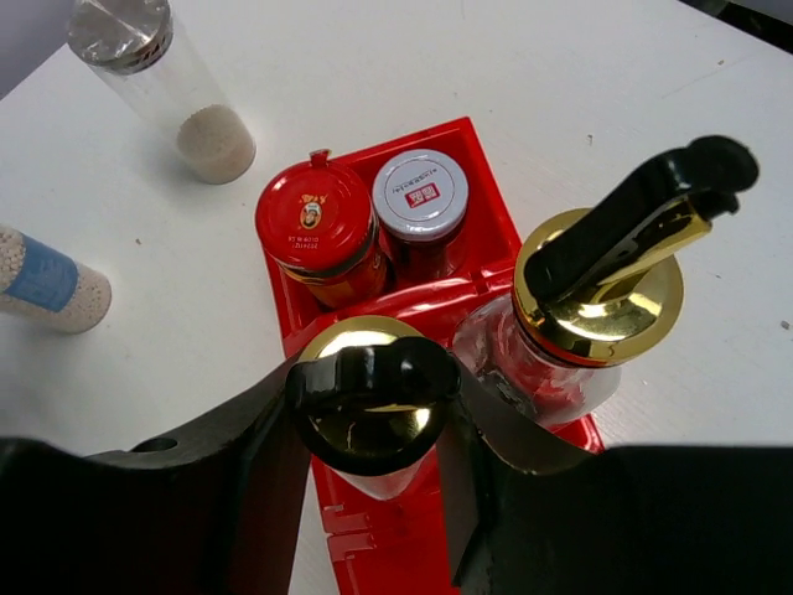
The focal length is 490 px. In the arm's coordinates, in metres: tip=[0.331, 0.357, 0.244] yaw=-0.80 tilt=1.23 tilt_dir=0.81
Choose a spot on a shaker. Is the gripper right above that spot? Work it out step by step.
Shaker: pixel (133, 42)
Where the gripper would land: (376, 358)
Gap right in the image ≈ -0.167 m
Gap up in the image ≈ 0.218 m
Image right, in the arm's axes = (cos(yaw), sin(yaw)) = (cos(-0.80), sin(-0.80)) = (0.697, -0.717)
Image up, in the arm's axes = (-sin(yaw), cos(yaw)) = (0.717, 0.697)
Move = gap right × image right + gap up × image up = -0.167 × (0.697, -0.717) + 0.218 × (0.717, 0.697) = (0.040, 0.272) m
Goal = tip + move = (0.331, 0.357) + (0.040, 0.272) = (0.371, 0.629) m
Length of the move = √(0.040² + 0.272²) = 0.275 m
Lined up (within 0.02 m)? 0.275 ≥ 0.02, so no
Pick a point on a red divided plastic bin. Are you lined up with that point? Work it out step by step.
Red divided plastic bin: pixel (387, 546)
Where the gripper would land: (376, 358)
Gap right in the image ≈ -0.023 m (measured parallel to the ground, though from here the point appears right of the landing spot)
Gap up in the image ≈ -0.075 m
Image right, in the arm's axes = (cos(yaw), sin(yaw)) = (cos(-0.80), sin(-0.80)) = (0.697, -0.717)
Image up, in the arm's axes = (-sin(yaw), cos(yaw)) = (0.717, 0.697)
Move = gap right × image right + gap up × image up = -0.023 × (0.697, -0.717) + (-0.075) × (0.717, 0.697) = (-0.070, -0.036) m
Goal = tip + move = (0.331, 0.357) + (-0.070, -0.036) = (0.261, 0.321) m
Length of the move = √((-0.070)² + (-0.036)²) = 0.079 m
Lined up (within 0.02 m)? 0.079 ≥ 0.02, so no
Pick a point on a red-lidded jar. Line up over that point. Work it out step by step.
Red-lidded jar: pixel (315, 213)
Where the gripper would land: (376, 358)
Gap right in the image ≈ -0.050 m
Gap up in the image ≈ 0.101 m
Image right, in the arm's axes = (cos(yaw), sin(yaw)) = (cos(-0.80), sin(-0.80)) = (0.697, -0.717)
Image up, in the arm's axes = (-sin(yaw), cos(yaw)) = (0.717, 0.697)
Move = gap right × image right + gap up × image up = -0.050 × (0.697, -0.717) + 0.101 × (0.717, 0.697) = (0.038, 0.106) m
Goal = tip + move = (0.331, 0.357) + (0.038, 0.106) = (0.369, 0.463) m
Length of the move = √(0.038² + 0.106²) = 0.113 m
Lined up before the move (within 0.02 m)? 0.113 ≥ 0.02, so no
